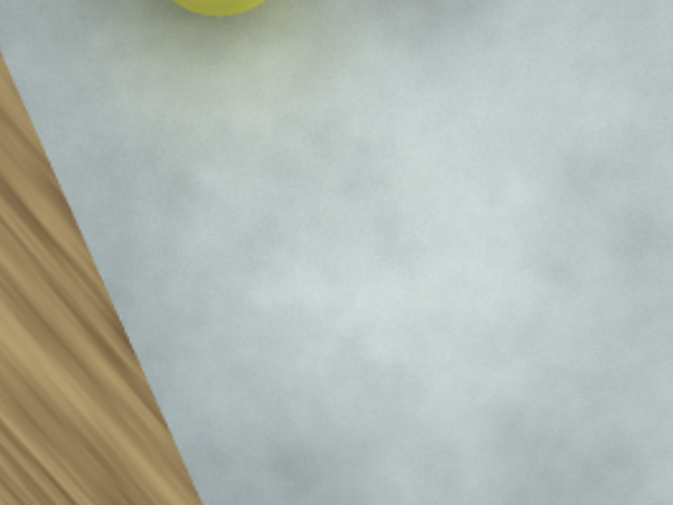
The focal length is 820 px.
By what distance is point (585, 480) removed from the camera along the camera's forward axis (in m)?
0.308

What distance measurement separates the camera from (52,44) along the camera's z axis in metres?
0.277

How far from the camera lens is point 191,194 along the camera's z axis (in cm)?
28.5

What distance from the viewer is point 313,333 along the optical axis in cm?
29.2

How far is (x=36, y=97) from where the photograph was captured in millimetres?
276

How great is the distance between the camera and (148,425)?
287 millimetres

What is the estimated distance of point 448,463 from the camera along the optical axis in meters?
0.301

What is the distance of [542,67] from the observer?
11.74 inches
